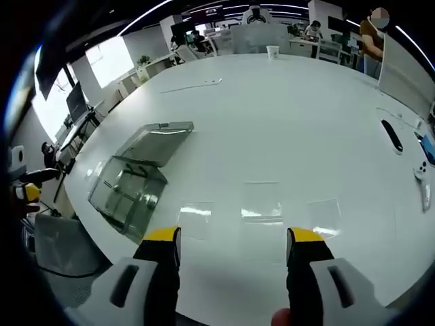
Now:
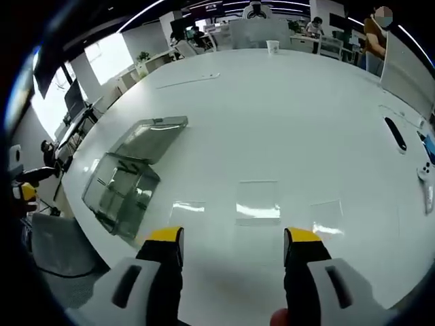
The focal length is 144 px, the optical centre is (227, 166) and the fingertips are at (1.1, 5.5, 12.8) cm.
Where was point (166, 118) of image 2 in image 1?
[172, 123]
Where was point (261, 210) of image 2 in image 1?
[263, 210]
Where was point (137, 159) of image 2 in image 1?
[145, 162]
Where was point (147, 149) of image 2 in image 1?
[154, 152]
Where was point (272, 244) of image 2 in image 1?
[275, 243]
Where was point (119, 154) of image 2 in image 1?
[127, 157]
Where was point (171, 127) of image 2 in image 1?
[177, 131]
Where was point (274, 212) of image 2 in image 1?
[276, 211]
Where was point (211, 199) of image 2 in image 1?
[218, 199]
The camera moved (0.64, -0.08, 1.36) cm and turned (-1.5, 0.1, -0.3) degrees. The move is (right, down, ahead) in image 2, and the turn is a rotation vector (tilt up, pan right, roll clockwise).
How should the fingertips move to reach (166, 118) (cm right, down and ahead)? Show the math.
Same point in image 1: (172, 123)
Lens distortion: small
With the camera's turn undone = (172, 123) rotated by (1.5, -0.1, 0.3) degrees = (171, 119)
Disparity in x = 171 - 166 = 5 px, too small to triangulate
Estimated depth: about 27.4 cm
Right of the camera: about -12.9 cm
Down from the camera: about -10.2 cm
From the fingertips = (right, down, depth) - fingertips = (-12.9, -10.2, 27.4) - (1.1, 5.5, 12.8) = (-14.0, -15.7, 14.6) cm
Would the fingertips close on that exact spot? no
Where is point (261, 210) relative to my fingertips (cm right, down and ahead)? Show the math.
Same point in image 1: (263, 210)
Lens distortion: small
With the camera's turn undone = (263, 210) rotated by (1.5, -0.1, 0.3) degrees = (262, 206)
Disparity in y = 206 - 210 = -4 px, too small to triangulate
Estimated depth: about 16.1 cm
Right of the camera: about 4.0 cm
Down from the camera: about 5.3 cm
From the fingertips = (right, down, depth) - fingertips = (4.0, 5.3, 16.1) - (1.1, 5.5, 12.8) = (2.9, -0.2, 3.3) cm
Would the fingertips close on that exact spot? no
